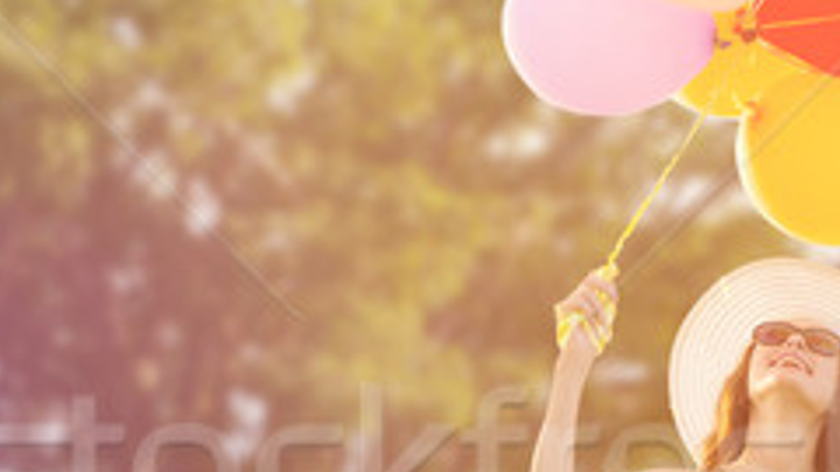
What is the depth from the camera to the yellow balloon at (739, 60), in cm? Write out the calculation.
Edges: (744, 18), (677, 103)
Real span across the view ≈ 19.0 cm
Span in pixels = sqrt((744 - 677)^2 + (103 - 18)^2) = 108 px
Focal length ≈ 1780 px
Depth = focal length * real span / span in pixels = 1780 * 19.0 / 108 = 313.1 cm
